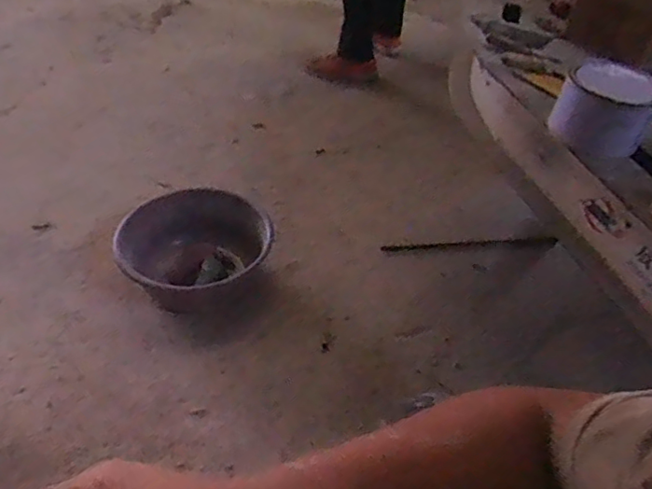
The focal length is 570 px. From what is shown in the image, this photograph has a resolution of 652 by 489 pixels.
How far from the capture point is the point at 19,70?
225.4 cm

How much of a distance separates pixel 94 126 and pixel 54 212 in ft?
1.309

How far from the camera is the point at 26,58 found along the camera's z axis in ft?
7.365

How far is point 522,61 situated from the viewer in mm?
1025

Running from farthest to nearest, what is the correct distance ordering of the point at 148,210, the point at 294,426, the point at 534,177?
the point at 148,210 → the point at 294,426 → the point at 534,177

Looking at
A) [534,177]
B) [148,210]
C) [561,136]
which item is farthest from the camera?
[148,210]

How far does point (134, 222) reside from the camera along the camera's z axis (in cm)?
142.5

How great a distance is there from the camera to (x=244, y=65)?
7.271ft

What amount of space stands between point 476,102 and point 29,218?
3.871 ft

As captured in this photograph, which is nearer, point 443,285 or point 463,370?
point 463,370

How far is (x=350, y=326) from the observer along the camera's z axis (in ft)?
4.307

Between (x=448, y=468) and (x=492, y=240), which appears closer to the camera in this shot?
(x=448, y=468)

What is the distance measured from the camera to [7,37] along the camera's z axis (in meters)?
2.359

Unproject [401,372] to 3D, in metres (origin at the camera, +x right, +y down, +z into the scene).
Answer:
(0.166, 0.281, 1.231)

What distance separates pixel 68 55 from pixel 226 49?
57.5 cm

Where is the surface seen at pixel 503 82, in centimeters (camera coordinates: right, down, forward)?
(31.0, -28.2, 100.1)

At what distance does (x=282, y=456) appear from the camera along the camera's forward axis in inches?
42.73

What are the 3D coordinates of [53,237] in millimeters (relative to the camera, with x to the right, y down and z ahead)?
(-714, -17, 1499)

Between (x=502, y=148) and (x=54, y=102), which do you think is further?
(x=54, y=102)

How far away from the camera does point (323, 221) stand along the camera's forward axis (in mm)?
1504

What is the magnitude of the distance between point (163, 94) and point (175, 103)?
0.067 metres

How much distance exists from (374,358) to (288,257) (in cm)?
36.7

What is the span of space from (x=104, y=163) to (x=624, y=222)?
1.433 m
